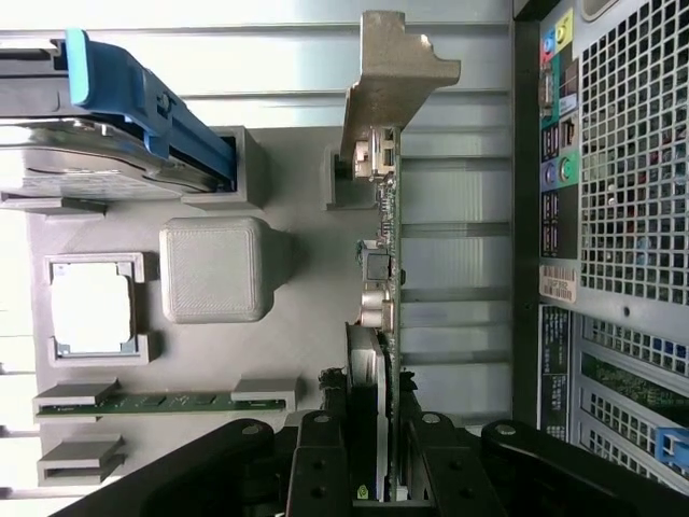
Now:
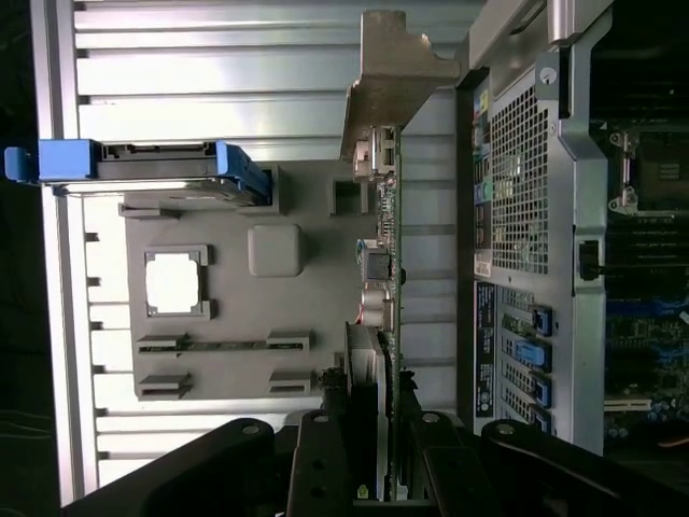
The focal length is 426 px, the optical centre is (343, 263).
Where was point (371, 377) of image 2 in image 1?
moved
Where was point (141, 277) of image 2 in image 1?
[45, 300]
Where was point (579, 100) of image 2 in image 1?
out of view
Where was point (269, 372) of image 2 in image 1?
hidden
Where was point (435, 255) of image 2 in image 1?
[479, 267]
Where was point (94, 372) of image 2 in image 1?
out of view
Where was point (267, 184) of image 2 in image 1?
[230, 160]
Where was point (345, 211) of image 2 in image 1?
[348, 201]
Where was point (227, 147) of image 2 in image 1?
[89, 44]
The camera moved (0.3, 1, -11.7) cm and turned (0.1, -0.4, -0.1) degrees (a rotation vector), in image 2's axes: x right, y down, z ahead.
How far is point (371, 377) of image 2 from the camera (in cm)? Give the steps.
Same point in image 1: it moved, so can't triangulate
Depth ~ 13.2 cm
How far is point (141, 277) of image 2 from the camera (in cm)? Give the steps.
Same point in image 1: (45, 300)
Lens distortion: small
Corrected for the turn = (45, 300) rotated by (-0.1, 0.4, 0.1) degrees = (49, 300)
Parallax in x = 49 - 141 = -92 px
Pixels from centre = 49 - 343 = -294 px
Depth = (focal length * move right - pixels from centre * move ahead) / parallax = (426 * 0.3 - (-294) * (-11.7)) / (-92) = (127.8 - 3439.8) / (-92) = -3312 / (-92) = 36.0 cm
